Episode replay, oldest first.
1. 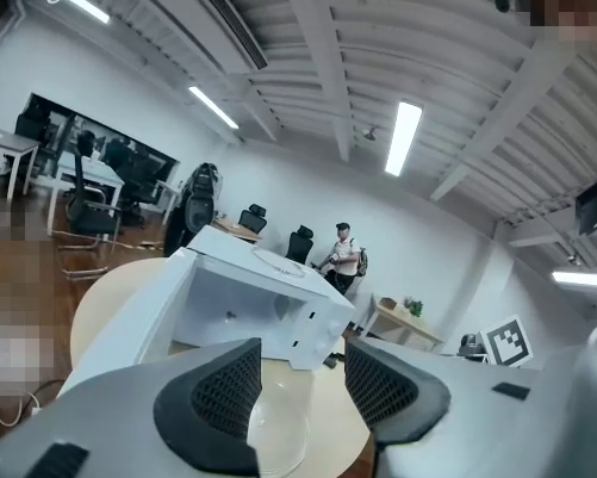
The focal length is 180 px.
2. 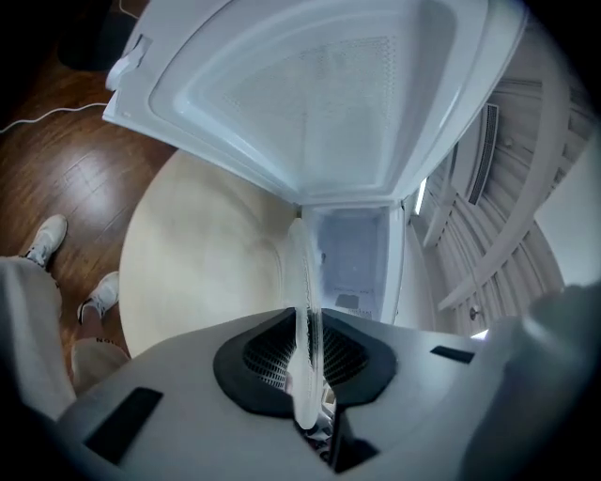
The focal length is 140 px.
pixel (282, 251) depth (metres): 0.3
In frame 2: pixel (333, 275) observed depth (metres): 0.5
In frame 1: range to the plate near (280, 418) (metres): 0.3
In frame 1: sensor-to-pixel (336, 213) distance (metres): 3.1
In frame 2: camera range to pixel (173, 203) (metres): 0.1
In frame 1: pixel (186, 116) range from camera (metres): 3.1
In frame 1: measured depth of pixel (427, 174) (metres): 2.5
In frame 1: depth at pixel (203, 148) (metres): 3.8
